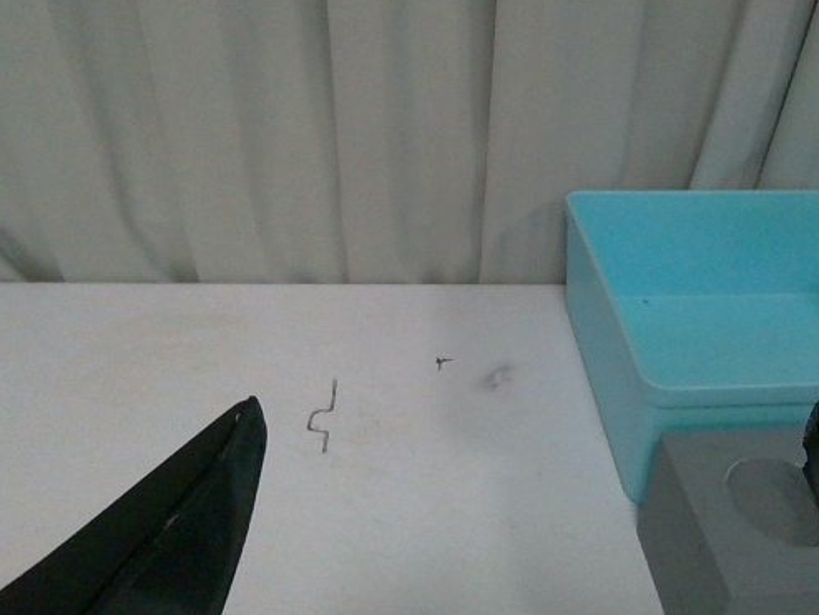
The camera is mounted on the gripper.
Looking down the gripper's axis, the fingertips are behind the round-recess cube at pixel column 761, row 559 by 4 inches.
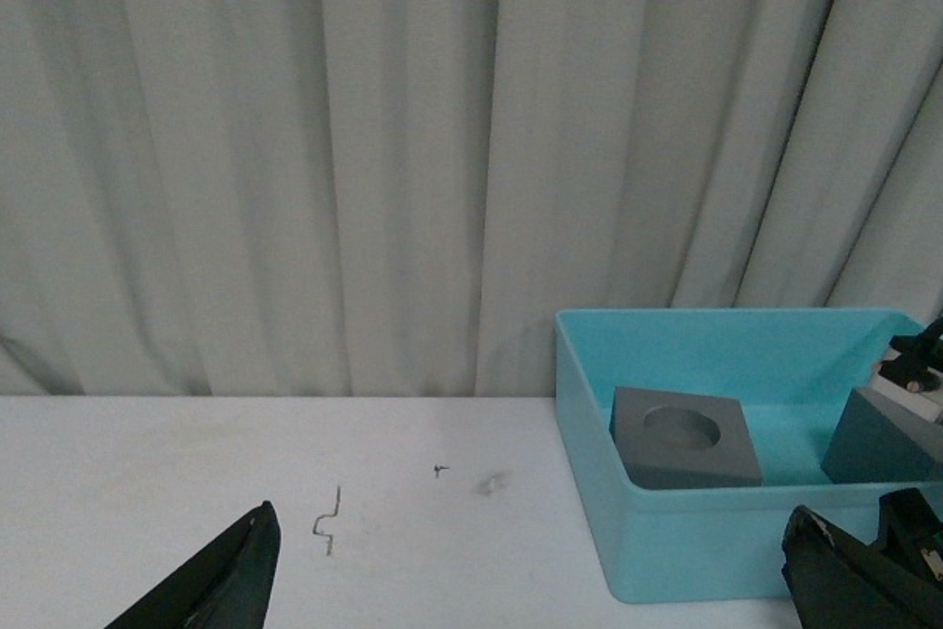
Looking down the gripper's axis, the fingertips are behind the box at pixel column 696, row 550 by 7 inches.
